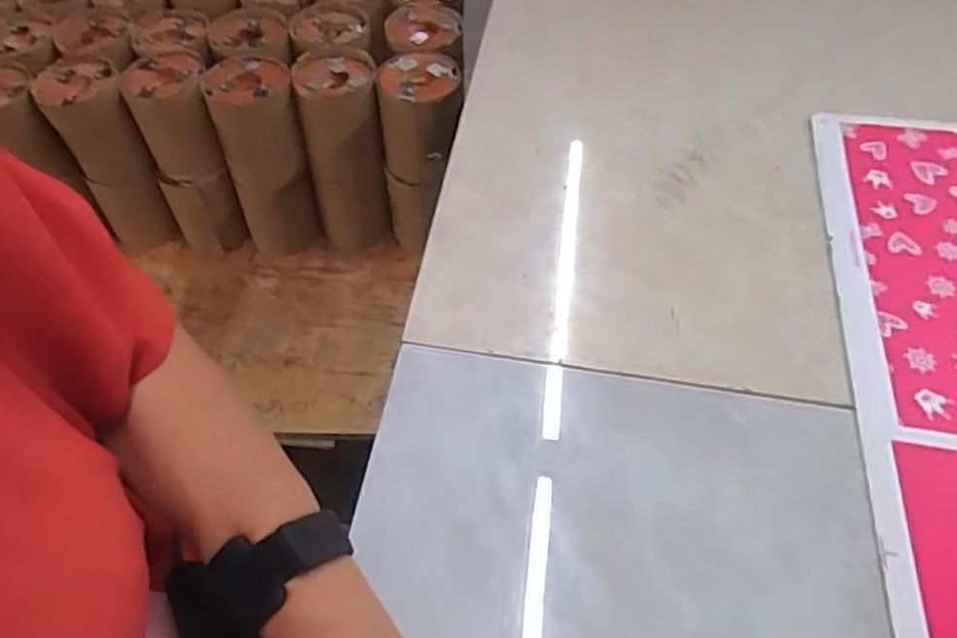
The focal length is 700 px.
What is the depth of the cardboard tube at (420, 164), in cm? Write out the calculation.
Edge pixels: (403, 53), (420, 250)
True span ~ 21.8 cm
Apparent span = sqrt((420 - 403)**2 + (250 - 53)**2) = 198 px
Depth = focal length * true span / apparent span = 700 * 21.8 / 198 = 77.1 cm
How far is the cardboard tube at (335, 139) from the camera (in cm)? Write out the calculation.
Edge pixels: (331, 49), (352, 253)
True span ~ 23.1 cm
Apparent span = sqrt((352 - 331)**2 + (253 - 49)**2) = 205 px
Depth = focal length * true span / apparent span = 700 * 23.1 / 205 = 78.9 cm
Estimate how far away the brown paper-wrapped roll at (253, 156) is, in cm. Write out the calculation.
Edge pixels: (241, 57), (282, 255)
True span ~ 22.5 cm
Apparent span = sqrt((282 - 241)**2 + (255 - 57)**2) = 202 px
Depth = focal length * true span / apparent span = 700 * 22.5 / 202 = 78.0 cm
